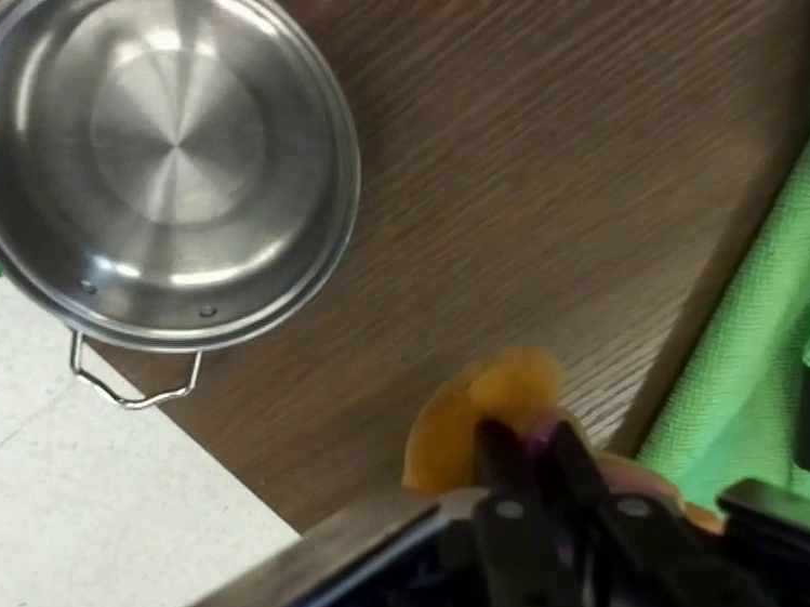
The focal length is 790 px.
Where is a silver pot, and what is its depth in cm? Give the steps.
Location: (154, 136)
Opposite edges: (1, 264), (311, 45)
Size in the image = sqrt((311 - 1)^2 + (264 - 45)^2) = 380 px
True size: about 9.9 cm
Depth = focal length * true size / size in the image = 790 * 9.9 / 380 = 20.6 cm
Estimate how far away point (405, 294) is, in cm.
24.9
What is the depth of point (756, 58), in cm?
22.2
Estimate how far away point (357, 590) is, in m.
0.107
